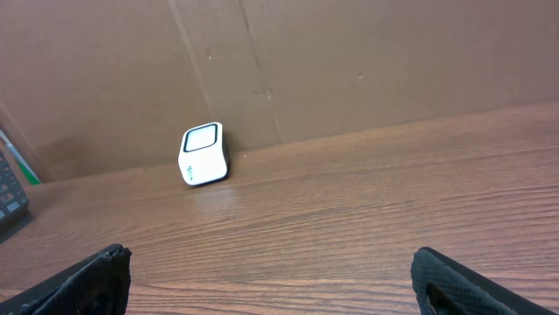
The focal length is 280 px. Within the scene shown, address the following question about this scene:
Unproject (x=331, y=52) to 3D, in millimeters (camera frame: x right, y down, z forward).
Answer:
(104, -197, 540)

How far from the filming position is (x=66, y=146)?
0.803 m

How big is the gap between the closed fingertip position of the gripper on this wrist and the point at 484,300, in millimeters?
57

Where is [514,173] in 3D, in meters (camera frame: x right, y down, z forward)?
(0.309, 0.023, 0.366)

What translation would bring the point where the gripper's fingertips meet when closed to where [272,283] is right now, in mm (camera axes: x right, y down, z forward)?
(-4, 106, 220)

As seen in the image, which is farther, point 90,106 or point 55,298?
point 90,106

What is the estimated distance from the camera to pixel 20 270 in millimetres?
468

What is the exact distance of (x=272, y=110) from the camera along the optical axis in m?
0.622

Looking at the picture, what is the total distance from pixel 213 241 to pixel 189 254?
0.036 metres

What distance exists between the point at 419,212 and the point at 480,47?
339 millimetres

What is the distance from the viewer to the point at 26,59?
692 mm

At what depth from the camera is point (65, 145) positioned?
80.3cm

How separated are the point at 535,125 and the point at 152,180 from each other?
2.432ft

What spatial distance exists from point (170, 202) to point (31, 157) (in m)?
0.630

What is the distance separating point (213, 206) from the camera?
48.9 centimetres

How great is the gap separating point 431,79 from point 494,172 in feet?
0.731

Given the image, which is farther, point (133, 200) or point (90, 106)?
point (90, 106)

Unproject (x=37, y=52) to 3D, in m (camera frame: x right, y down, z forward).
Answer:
(-0.578, -0.249, 0.676)

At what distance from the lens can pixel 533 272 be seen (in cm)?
25.1

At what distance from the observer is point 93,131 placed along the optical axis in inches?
29.77

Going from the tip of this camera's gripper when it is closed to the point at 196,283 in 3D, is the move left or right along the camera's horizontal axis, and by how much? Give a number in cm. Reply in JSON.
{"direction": "left", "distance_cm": 9.7}

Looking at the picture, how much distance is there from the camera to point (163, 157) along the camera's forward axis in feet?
2.448

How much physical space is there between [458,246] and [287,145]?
1.300ft

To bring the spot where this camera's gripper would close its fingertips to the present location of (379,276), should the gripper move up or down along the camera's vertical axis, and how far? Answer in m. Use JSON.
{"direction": "down", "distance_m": 0.088}

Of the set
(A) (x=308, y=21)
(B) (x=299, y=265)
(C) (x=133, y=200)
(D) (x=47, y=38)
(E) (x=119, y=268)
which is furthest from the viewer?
(D) (x=47, y=38)

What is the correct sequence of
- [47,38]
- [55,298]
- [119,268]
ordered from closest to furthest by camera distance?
[55,298] < [119,268] < [47,38]

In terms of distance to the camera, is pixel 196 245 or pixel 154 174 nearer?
pixel 196 245
